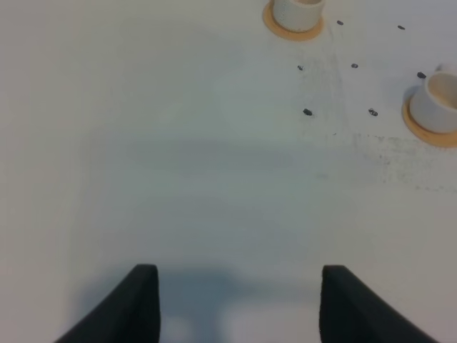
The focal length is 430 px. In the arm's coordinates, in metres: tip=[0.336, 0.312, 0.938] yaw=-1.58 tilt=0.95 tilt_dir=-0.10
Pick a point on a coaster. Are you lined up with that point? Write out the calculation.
Coaster: at (438, 139)
Spot straight below the gripper: below the image
Gap right in the image: about 0.221 m
Gap up in the image: about 0.204 m
Image right, in the arm's axes = (cos(yaw), sin(yaw)) = (cos(-1.58), sin(-1.58)) = (-0.009, -1.000)
Image up, in the arm's axes = (-sin(yaw), cos(yaw)) = (1.000, -0.009)
Move = gap right * image right + gap up * image up = 0.221 * (-0.009, -1.000) + 0.204 * (1.000, -0.009) = (0.202, -0.223) m
New position = tip + move = (0.336, 0.312) + (0.202, -0.223) = (0.538, 0.089) m
Distance to move = sqrt(0.202^2 + (-0.223)^2) = 0.301 m
Lined up (within 0.02 m)? 0.301 >= 0.02, so no
